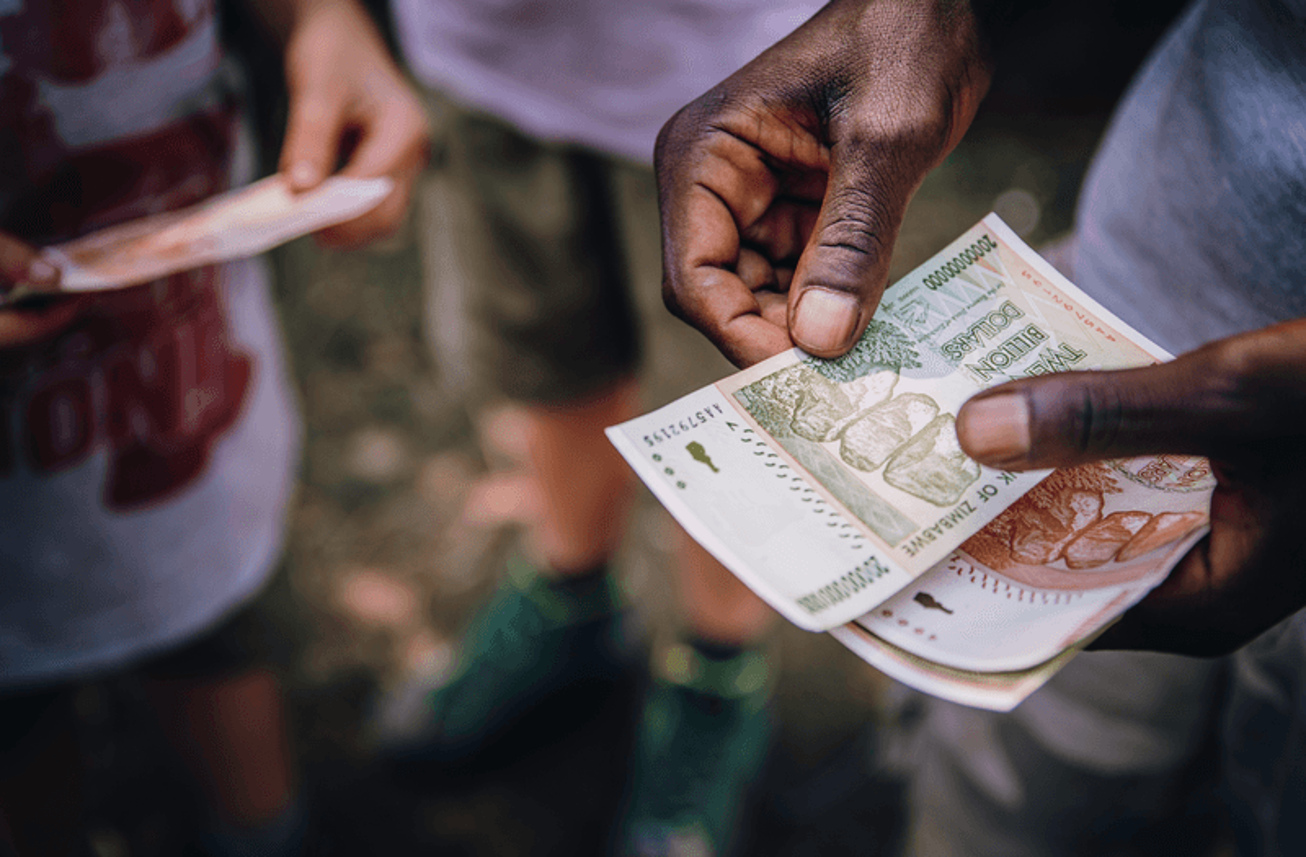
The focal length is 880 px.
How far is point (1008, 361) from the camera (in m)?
0.449
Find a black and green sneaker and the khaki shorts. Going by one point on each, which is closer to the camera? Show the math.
Black and green sneaker: at (511, 670), depth: about 80.2 cm
Khaki shorts: at (546, 270), depth: about 71.7 cm
Compare the depths: 71.7 < 80.2
Closer: khaki shorts
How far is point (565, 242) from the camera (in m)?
0.708
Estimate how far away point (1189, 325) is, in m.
0.457
